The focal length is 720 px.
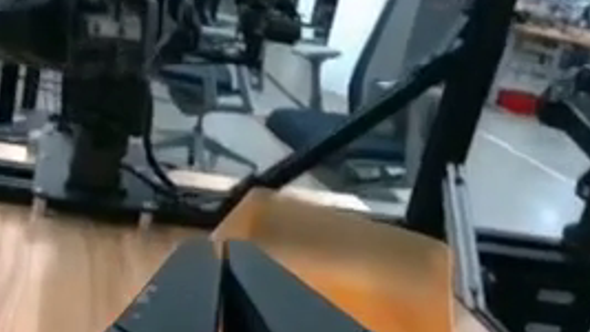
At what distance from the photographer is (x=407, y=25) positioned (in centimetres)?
261.5

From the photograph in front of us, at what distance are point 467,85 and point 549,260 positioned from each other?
236 mm

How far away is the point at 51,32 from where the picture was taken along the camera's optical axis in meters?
0.575

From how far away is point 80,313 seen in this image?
0.533 m

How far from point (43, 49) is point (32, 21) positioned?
0.026 metres

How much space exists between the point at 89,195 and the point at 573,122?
58.8cm

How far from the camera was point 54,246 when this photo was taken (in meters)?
0.626

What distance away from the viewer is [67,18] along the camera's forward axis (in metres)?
0.573

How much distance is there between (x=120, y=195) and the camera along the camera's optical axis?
0.719 metres

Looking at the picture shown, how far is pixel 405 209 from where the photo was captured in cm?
85.9

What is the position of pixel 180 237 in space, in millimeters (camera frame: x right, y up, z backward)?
(-118, -73, -719)

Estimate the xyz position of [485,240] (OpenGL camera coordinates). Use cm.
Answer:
(21.0, -8.4, -86.8)

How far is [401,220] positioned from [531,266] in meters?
0.159

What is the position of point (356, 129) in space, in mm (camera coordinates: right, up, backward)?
(59, 38, -761)

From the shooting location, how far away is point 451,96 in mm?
777

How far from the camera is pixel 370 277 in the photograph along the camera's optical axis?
27.68 inches
